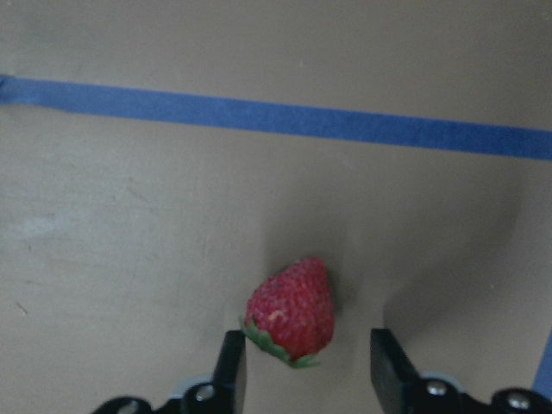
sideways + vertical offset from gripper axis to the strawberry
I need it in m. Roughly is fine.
Before approaching the strawberry, the arm must first move 0.01 m to the left and 0.02 m up.
